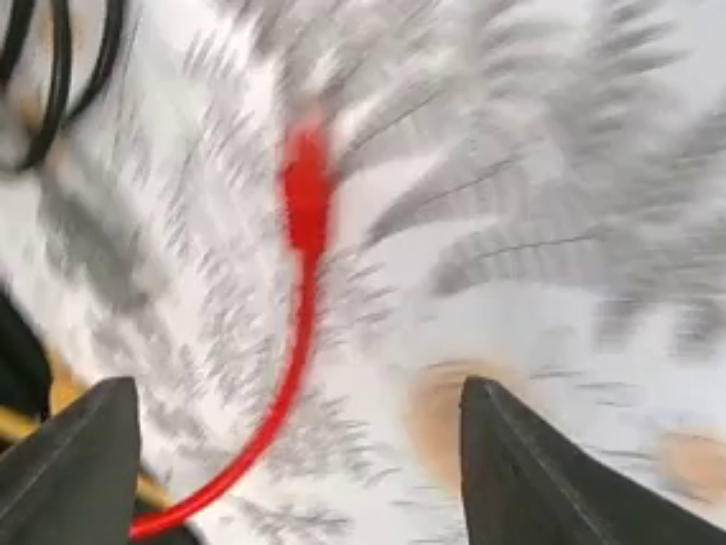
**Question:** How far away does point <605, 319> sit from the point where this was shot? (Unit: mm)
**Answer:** It's roughly 224 mm from the lens.

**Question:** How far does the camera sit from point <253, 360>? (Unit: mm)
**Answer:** 289 mm or so.

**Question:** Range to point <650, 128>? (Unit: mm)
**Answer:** It's roughly 206 mm from the lens.

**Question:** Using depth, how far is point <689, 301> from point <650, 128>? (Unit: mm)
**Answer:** I get 37 mm.

